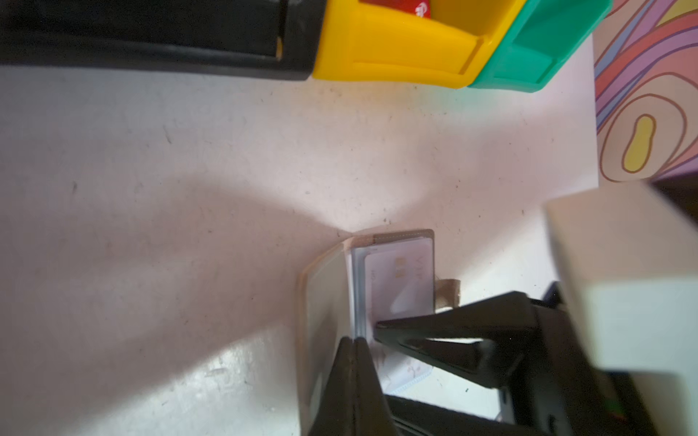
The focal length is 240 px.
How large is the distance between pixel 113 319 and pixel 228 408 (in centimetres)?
6.3

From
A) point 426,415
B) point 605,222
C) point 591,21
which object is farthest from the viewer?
point 591,21

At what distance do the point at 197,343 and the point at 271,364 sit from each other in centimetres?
3.7

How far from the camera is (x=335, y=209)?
0.472 feet

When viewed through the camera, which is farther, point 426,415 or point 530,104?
point 530,104

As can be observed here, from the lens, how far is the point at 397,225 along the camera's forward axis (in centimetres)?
17.2

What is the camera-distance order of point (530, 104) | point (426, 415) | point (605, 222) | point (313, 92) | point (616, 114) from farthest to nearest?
point (616, 114) → point (530, 104) → point (313, 92) → point (426, 415) → point (605, 222)

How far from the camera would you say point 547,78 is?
0.709 ft

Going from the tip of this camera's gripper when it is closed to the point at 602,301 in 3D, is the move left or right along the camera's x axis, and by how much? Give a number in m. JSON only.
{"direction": "right", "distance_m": 0.050}

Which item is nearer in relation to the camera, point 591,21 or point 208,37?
point 208,37

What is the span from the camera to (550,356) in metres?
0.10

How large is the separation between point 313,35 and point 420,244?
12.7cm

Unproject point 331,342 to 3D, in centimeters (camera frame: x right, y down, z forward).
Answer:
(-0.9, 5.5, 11.3)

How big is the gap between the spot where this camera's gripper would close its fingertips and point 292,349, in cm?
5.2

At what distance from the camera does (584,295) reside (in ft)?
0.16

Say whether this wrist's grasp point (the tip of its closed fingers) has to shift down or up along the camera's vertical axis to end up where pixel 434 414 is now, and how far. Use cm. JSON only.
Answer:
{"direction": "down", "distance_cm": 2.4}

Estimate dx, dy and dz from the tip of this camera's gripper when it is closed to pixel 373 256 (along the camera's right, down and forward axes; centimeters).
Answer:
(1.4, -2.8, 5.1)

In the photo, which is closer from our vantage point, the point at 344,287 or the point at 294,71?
the point at 294,71

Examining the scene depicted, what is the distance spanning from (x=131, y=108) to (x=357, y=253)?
0.12m

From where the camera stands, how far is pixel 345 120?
0.14 m

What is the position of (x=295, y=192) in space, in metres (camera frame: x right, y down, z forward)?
(-0.030, -0.011, 0.130)

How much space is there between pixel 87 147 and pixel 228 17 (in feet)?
0.22

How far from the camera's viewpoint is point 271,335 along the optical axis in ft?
0.41

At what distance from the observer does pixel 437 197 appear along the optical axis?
0.20 metres

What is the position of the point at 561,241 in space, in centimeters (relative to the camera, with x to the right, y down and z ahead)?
(5.0, 0.6, 5.7)

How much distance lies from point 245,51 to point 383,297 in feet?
0.44

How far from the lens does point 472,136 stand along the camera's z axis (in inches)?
8.70
